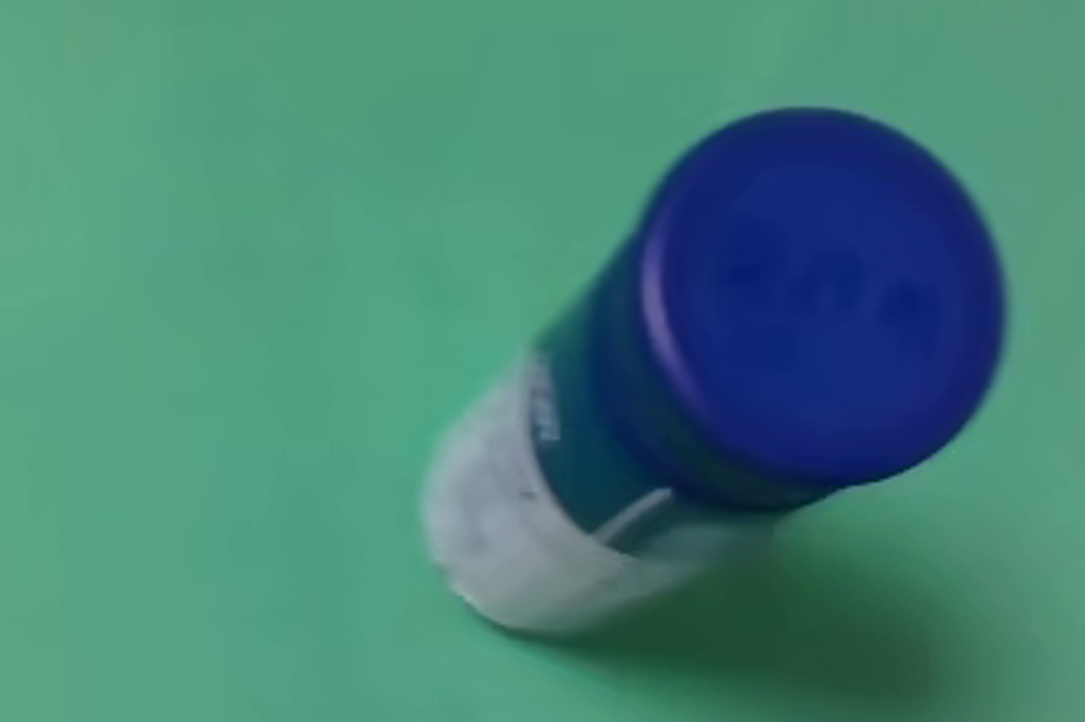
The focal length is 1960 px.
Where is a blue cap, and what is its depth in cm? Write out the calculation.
Location: (811, 267)
Edges: (809, 111), (809, 500)
Size in pixels = 500 - 111 = 389 px
True size ≈ 5.0 cm
Distance = focal length × true size / size in pixels = 1960 × 5.0 / 389 = 25.2 cm
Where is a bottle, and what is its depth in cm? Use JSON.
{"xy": [782, 341], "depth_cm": 24.3}
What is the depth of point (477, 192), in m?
0.427
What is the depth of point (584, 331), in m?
0.273
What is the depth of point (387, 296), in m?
0.418
